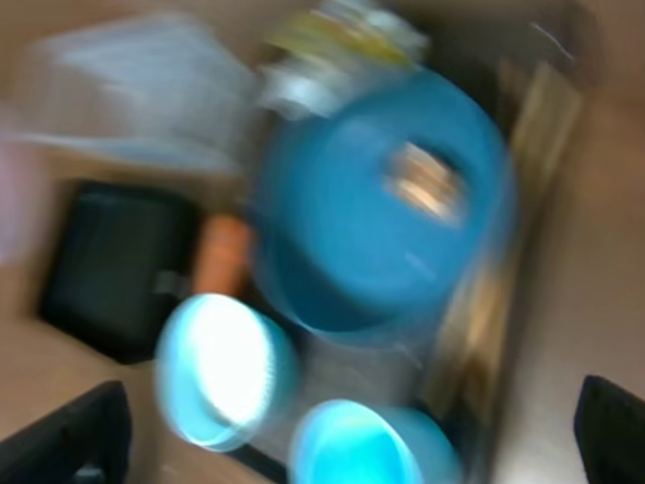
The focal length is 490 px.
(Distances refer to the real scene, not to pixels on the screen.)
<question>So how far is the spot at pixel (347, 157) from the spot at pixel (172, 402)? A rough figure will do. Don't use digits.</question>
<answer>Twenty-six centimetres</answer>
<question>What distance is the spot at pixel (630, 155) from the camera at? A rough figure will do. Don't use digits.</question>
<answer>Twenty-nine centimetres</answer>
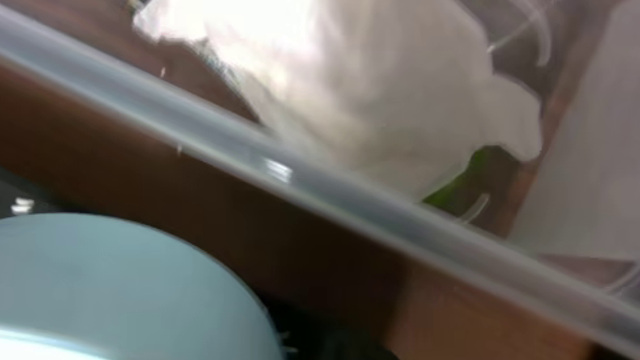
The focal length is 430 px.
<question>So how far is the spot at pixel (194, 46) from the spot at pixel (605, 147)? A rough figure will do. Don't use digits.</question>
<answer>Sixteen centimetres</answer>
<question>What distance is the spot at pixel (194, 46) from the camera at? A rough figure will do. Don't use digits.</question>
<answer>Sixteen centimetres</answer>
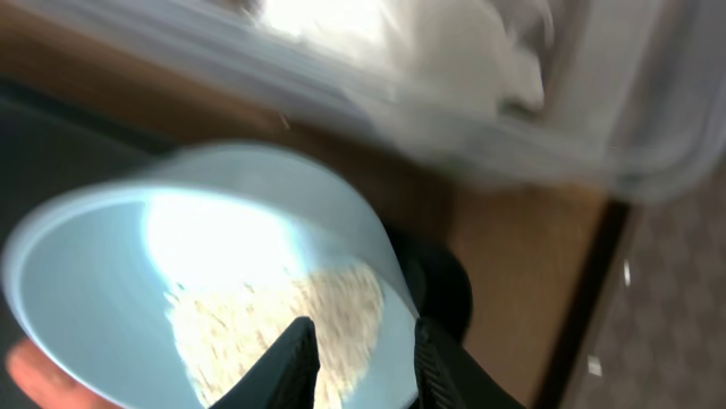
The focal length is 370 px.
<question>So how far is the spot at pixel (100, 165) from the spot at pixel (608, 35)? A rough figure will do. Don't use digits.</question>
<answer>Twenty-seven centimetres</answer>
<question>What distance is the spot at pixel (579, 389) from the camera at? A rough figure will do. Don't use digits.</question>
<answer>Seventeen centimetres</answer>
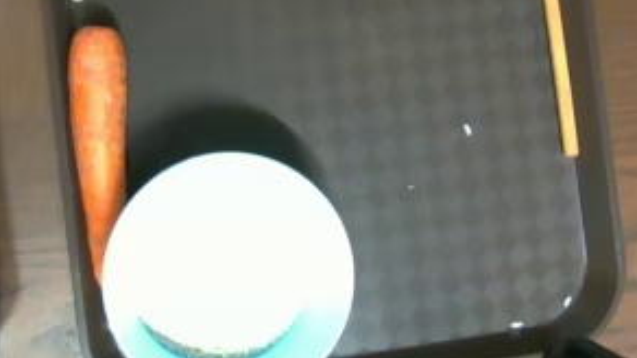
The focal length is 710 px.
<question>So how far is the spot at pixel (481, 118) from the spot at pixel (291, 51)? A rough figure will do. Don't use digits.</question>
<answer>Eleven centimetres</answer>
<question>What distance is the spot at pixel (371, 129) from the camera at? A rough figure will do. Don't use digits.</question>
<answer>Forty centimetres</answer>
